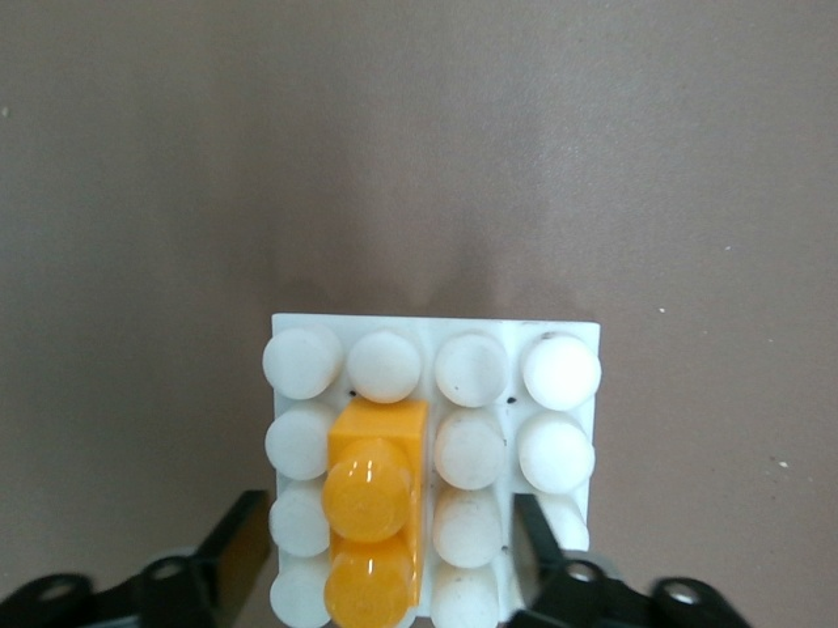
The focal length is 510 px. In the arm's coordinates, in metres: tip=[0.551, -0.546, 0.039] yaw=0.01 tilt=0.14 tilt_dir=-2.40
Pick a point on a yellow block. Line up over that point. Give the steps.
Yellow block: pixel (373, 525)
Spot straight below the gripper: (391, 511)
Gap right in the picture ≈ 0.001 m
Gap up in the picture ≈ 0.013 m (as if seen from straight overhead; perspective puts the point's pixel below the landing spot)
Picture right, in the arm's axes = (cos(yaw), sin(yaw)) = (cos(0.01), sin(0.01)) = (1.000, 0.010)
Picture up, in the arm's axes = (-sin(yaw), cos(yaw)) = (-0.010, 1.000)
Move = gap right · picture right + gap up · picture up = 0.001 · (1.000, 0.010) + 0.013 · (-0.010, 1.000) = (0.001, 0.013) m
Target = tip + move = (0.551, -0.546) + (0.001, 0.013) = (0.552, -0.533) m
Length of the move = √(0.001² + 0.013²) = 0.013 m
Lined up before the move (within 0.02 m)? 0.013 < 0.02, so yes
